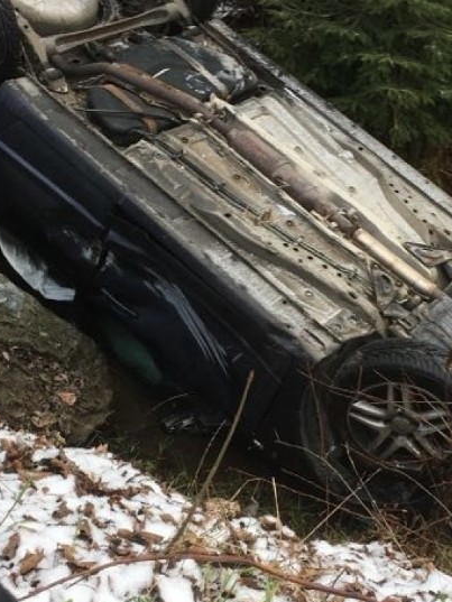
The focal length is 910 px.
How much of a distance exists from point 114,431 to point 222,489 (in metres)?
0.70

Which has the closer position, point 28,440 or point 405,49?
point 28,440

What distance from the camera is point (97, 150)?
437 cm

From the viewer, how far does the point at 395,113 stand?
19.6 ft

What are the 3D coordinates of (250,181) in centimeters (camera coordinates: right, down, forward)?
(12, -59, 451)

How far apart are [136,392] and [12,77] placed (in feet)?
5.94

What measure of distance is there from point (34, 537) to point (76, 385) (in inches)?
63.8

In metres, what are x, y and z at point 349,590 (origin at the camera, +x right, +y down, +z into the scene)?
(0.39, 0.92, 2.86)

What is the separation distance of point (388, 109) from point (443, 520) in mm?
3277

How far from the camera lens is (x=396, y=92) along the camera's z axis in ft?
18.9

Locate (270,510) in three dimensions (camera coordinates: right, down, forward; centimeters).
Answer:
(23, 106, 453)

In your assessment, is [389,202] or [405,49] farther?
[405,49]

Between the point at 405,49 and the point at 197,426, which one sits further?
the point at 405,49

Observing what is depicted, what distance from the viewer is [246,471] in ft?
15.8

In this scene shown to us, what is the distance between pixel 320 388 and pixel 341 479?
0.45m

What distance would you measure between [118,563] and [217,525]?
89 centimetres

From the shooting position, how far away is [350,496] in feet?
13.3

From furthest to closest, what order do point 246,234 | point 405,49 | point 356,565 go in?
point 405,49 → point 246,234 → point 356,565

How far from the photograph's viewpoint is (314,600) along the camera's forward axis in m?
2.84

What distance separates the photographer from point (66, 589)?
279cm

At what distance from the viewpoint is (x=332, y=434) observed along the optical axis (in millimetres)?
4070

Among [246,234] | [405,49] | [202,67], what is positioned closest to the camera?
[246,234]

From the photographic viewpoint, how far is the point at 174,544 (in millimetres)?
3004
